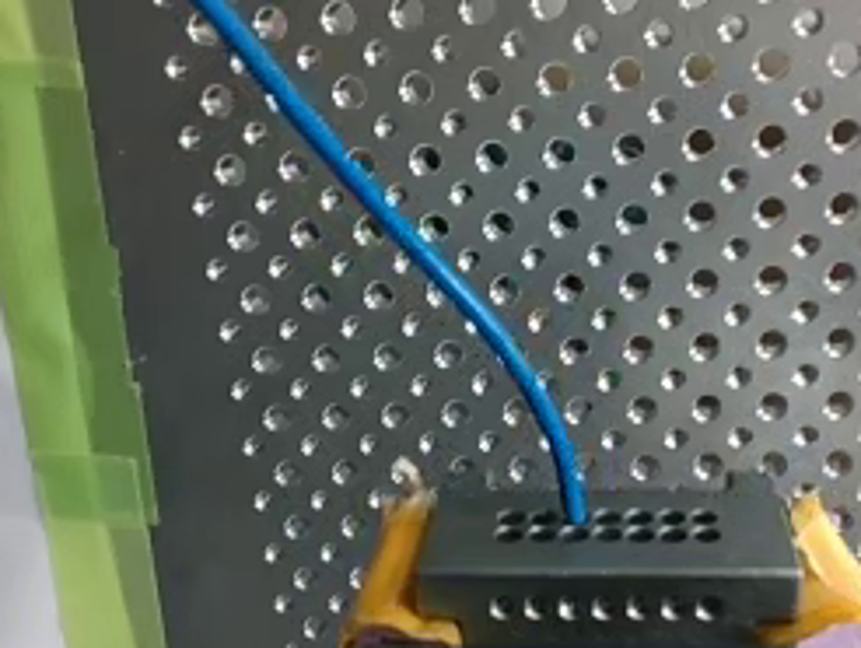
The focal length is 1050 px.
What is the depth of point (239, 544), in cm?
36.6
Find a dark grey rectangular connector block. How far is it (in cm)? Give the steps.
Location: (677, 572)
Opposite edges: (421, 566), (795, 561)
Apparent size = sqrt((795 - 421)^2 + (566 - 561)^2) = 374 px
Physical size: about 4.0 cm
Distance = focal length * physical size / apparent size = 1050 * 4.0 / 374 = 11.2 cm
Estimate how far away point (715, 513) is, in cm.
12.1
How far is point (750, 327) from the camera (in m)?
0.32
